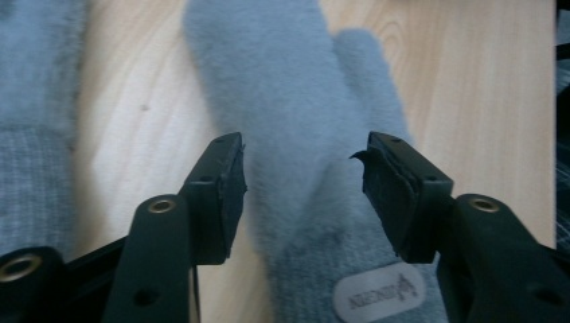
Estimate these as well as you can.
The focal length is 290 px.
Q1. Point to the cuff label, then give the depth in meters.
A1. 379,291, 0.126 m

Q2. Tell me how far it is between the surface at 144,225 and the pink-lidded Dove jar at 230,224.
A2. No pink-lidded Dove jar in view, so I can't say.

